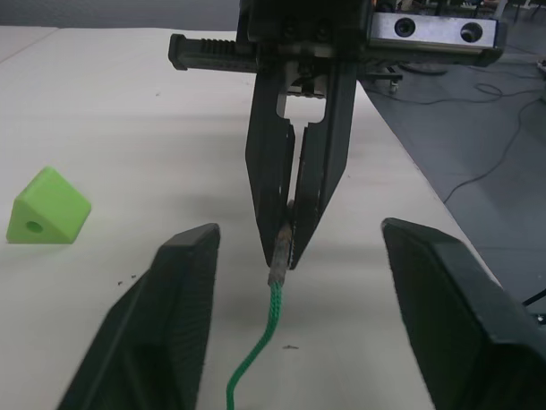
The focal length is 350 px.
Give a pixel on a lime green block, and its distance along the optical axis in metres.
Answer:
(46, 209), 0.167 metres

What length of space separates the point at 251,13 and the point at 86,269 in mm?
132

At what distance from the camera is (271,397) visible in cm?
12.0

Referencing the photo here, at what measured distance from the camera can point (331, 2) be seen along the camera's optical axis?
0.102 meters

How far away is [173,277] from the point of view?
67 millimetres

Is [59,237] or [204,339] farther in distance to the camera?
[59,237]

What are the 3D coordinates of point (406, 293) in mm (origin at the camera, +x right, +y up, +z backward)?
(31, -21, -83)

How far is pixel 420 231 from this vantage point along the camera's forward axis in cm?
8.2

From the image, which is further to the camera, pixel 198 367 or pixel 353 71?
pixel 353 71

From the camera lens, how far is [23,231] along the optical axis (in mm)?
168

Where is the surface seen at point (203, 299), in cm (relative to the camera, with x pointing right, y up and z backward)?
(-1.5, -2.1, -7.8)

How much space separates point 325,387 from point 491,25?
0.129m

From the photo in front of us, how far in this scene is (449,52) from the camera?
4.30 inches

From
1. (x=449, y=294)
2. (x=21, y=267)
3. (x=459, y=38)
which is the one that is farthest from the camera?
(x=21, y=267)

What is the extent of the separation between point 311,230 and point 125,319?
0.067m

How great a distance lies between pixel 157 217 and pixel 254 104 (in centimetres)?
9.9

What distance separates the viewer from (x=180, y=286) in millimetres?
65

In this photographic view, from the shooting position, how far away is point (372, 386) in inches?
4.87
